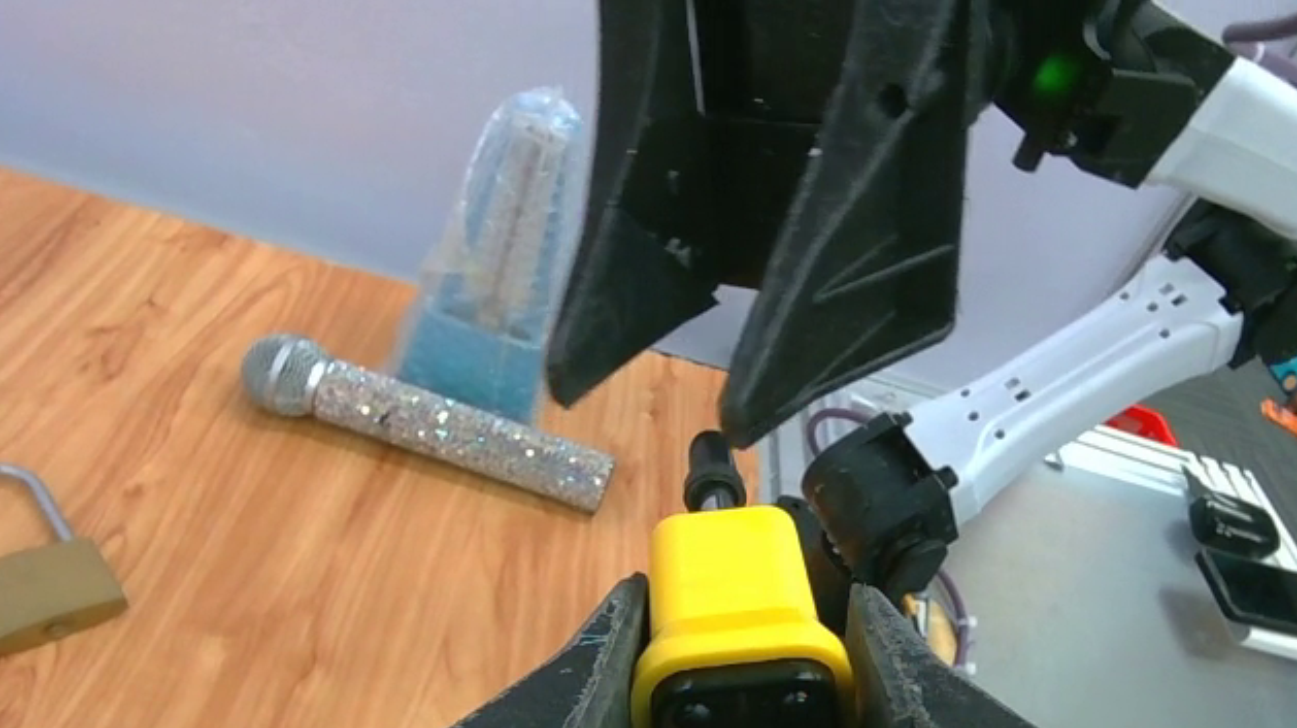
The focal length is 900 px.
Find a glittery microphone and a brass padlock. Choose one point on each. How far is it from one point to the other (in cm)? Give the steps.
Glittery microphone: pixel (300, 382), depth ≈ 53.6 cm
Brass padlock: pixel (44, 590), depth ≈ 41.4 cm
Gap in the image plane ≈ 12.7 cm
Depth gap = 53.6 - 41.4 = 12.2 cm
Distance = sqrt(gap in the image plane^2 + depth gap^2) = sqrt(12.7^2 + 12.2^2) = 17.6 cm
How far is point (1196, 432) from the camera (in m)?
2.884
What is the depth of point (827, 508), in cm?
51.7
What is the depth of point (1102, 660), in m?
0.674
